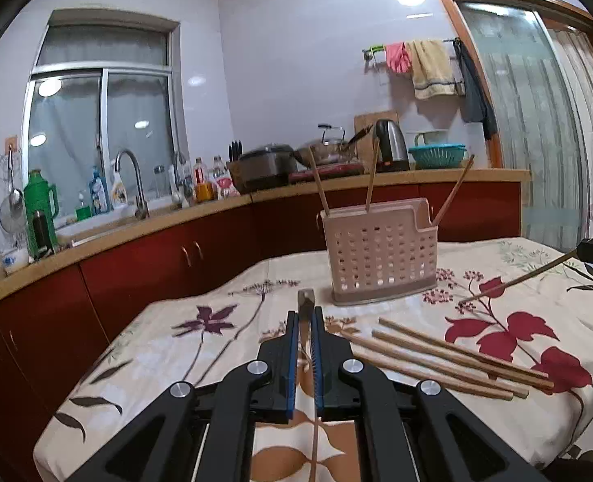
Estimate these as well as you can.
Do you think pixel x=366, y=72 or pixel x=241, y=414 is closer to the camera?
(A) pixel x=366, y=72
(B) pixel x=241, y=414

(B) pixel x=241, y=414

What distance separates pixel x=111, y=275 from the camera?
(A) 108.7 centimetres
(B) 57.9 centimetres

(B) 57.9 centimetres

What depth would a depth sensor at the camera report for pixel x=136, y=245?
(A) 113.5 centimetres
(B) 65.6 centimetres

(B) 65.6 centimetres

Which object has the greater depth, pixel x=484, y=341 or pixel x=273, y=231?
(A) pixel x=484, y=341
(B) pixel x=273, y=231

(B) pixel x=273, y=231

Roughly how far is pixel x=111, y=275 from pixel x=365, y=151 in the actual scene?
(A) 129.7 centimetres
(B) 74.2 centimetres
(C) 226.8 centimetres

(A) 129.7 centimetres

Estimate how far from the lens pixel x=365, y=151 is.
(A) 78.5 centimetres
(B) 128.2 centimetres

(B) 128.2 centimetres

